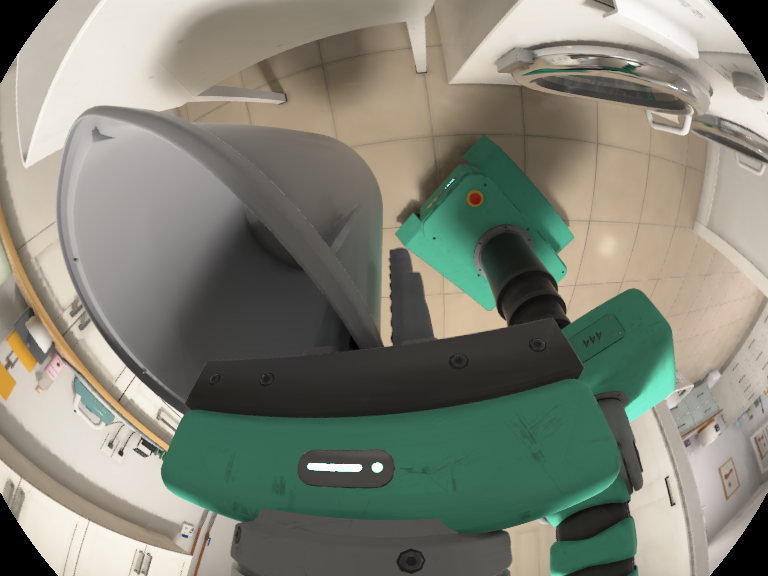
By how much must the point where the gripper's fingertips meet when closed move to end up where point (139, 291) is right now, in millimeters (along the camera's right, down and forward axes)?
(-249, 16, 35)

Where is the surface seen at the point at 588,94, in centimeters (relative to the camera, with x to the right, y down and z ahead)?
(52.7, -49.8, 39.3)

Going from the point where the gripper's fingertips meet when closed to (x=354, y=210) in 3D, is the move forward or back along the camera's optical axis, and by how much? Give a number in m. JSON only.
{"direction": "back", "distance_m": 0.046}

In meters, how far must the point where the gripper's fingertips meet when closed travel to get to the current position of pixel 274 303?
0.237

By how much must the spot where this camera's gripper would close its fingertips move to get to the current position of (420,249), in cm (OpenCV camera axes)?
(12.9, -12.1, 74.4)

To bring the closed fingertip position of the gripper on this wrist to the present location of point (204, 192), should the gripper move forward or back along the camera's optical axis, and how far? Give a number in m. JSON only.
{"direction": "forward", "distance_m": 0.089}

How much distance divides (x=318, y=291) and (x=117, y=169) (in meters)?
0.289

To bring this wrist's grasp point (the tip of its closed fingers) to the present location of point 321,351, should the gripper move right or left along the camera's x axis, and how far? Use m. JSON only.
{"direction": "left", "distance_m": 0.018}

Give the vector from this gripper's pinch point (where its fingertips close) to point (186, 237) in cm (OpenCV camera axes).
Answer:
(-22.9, -4.7, 9.0)

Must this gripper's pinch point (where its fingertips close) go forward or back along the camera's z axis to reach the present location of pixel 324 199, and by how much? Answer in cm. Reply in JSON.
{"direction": "back", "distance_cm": 4.2}

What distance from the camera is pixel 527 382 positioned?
0.049 meters

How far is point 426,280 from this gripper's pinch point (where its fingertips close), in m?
0.987

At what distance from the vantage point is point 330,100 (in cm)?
73.5

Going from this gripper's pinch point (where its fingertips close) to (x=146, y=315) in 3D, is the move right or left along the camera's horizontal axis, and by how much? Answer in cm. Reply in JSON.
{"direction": "left", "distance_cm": 24.8}

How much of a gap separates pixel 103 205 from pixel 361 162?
0.828 feet

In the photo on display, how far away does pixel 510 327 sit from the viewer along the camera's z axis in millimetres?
63

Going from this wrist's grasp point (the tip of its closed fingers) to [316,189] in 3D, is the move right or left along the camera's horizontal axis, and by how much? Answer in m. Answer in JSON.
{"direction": "left", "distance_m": 0.028}

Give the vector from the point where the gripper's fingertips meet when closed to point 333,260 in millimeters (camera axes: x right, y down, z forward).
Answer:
(-13, 4, -75)

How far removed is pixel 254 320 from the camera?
306 millimetres

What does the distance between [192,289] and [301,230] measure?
0.281 metres
